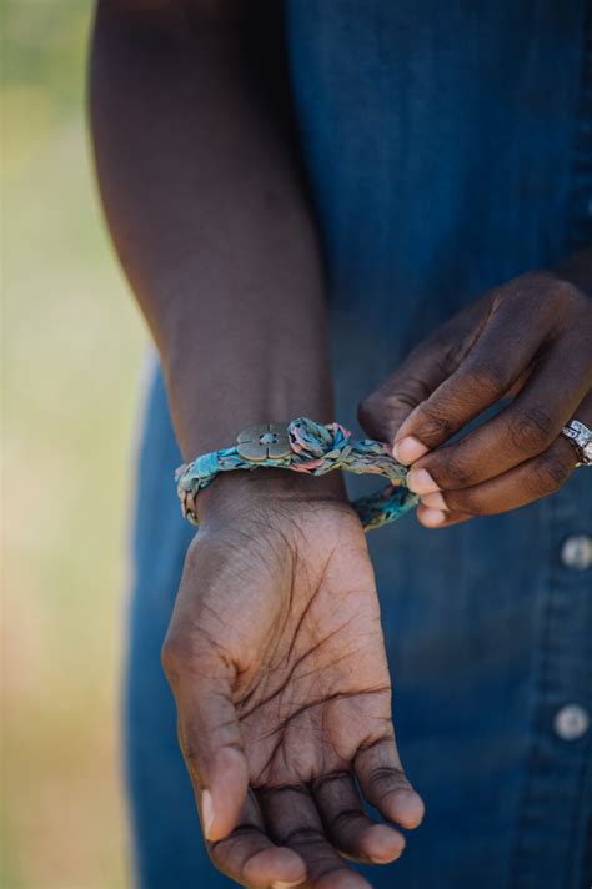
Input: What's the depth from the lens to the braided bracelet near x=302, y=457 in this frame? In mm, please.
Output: 522
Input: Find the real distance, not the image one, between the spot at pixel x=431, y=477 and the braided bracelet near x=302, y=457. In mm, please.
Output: 47
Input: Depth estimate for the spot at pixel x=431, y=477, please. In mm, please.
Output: 513
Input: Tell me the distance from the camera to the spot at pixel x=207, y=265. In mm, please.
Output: 583
